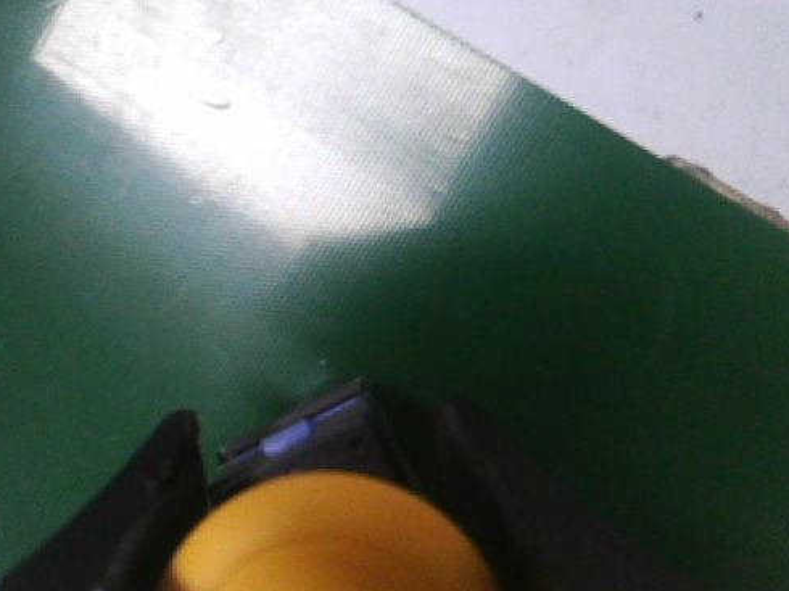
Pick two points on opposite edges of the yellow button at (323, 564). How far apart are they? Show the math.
Real size ~ 3.3 cm
Edge pixels: (171, 564), (485, 564)
Size in the image = 485 - 171 = 314 px
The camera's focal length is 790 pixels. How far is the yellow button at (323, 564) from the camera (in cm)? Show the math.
Depth = focal length * real size / size in the image = 790 * 3.3 / 314 = 8.3 cm
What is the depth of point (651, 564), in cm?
7.3
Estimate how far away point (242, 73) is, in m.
0.165
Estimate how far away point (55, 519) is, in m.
0.169
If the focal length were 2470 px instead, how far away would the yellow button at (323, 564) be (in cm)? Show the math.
Depth = focal length * real size / size in the image = 2470 * 3.3 / 314 = 26.0 cm
